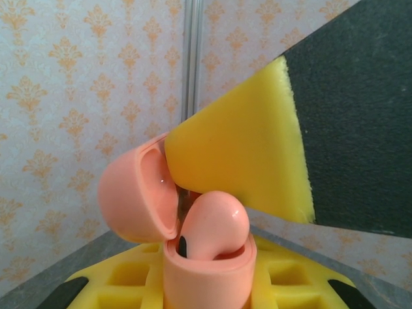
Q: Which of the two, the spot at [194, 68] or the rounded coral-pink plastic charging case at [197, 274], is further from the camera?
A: the spot at [194, 68]
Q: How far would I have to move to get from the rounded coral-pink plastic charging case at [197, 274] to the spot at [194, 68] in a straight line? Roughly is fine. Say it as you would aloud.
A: seventy centimetres
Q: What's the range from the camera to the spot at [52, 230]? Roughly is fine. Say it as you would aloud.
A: fifty centimetres
